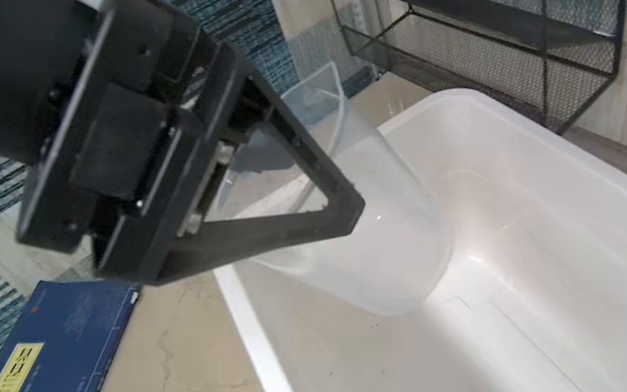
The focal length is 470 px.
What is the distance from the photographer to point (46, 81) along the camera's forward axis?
5.20 inches

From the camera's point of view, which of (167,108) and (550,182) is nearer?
(167,108)

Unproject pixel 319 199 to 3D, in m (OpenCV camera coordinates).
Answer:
(0.004, 0.001, 0.197)

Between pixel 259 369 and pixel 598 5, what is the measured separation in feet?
1.436

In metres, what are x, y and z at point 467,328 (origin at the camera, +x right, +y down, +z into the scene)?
(0.141, 0.113, 0.412)

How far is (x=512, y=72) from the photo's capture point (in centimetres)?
57.7

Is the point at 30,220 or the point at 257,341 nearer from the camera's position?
the point at 30,220

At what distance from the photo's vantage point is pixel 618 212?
0.872 feet

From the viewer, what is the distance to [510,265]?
413 mm

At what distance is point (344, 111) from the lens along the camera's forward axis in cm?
18.8

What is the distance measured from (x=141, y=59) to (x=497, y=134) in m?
0.289

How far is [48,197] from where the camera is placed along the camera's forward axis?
0.406 feet

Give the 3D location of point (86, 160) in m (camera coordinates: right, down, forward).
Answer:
(-0.054, -0.008, 0.123)

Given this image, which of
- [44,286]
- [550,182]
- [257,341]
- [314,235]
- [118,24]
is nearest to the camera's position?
[118,24]

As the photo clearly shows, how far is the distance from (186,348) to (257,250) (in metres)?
0.395

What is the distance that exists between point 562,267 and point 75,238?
330 mm

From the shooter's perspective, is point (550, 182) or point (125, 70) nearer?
point (125, 70)

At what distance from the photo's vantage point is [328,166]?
0.534 ft

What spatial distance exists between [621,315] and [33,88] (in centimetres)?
34.9

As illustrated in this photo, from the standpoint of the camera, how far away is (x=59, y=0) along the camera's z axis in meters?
0.134

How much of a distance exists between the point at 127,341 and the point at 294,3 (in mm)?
473

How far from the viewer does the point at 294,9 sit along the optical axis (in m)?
0.701

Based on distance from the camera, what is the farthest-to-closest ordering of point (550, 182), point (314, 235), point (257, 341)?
point (550, 182), point (257, 341), point (314, 235)
